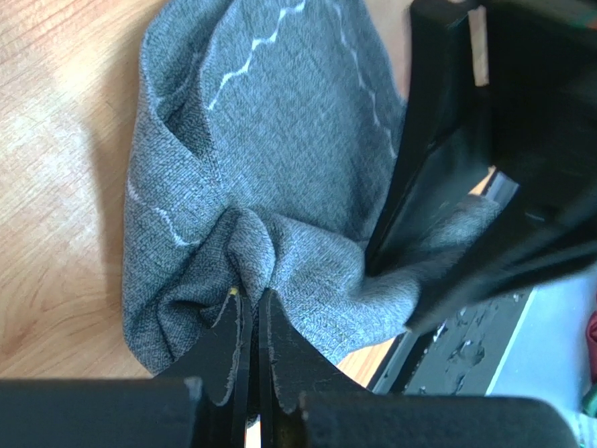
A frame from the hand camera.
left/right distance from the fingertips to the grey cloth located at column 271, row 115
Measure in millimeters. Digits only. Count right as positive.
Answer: 5
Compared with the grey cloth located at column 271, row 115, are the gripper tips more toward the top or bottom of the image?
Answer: Bottom.
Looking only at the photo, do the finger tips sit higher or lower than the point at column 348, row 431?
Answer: Higher.
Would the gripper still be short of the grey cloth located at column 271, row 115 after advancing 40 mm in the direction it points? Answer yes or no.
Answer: Yes.
